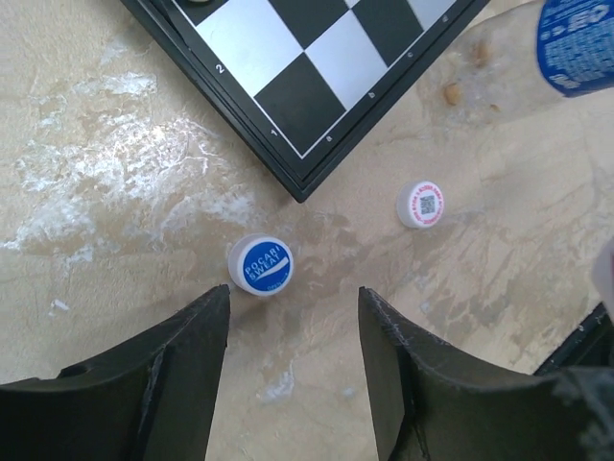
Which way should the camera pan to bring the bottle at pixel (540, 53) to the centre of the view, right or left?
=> right
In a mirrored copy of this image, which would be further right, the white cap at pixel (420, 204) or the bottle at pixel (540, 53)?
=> the white cap
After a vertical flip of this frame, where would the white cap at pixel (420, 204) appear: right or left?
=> right
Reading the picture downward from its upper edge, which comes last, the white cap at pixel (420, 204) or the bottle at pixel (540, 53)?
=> the white cap
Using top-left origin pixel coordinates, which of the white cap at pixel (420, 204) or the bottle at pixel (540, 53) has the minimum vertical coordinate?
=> the bottle
